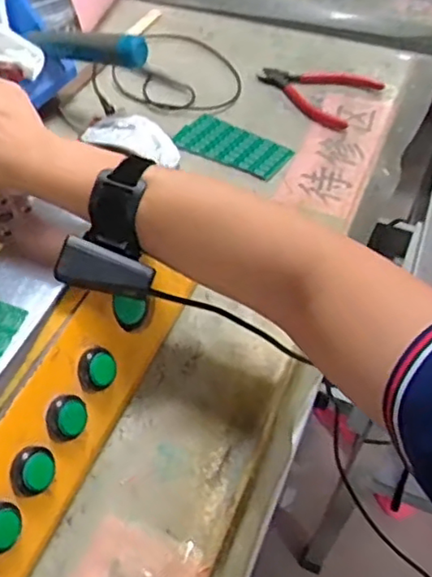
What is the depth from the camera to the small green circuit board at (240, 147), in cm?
69.6
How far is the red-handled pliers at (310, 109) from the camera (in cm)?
75.3
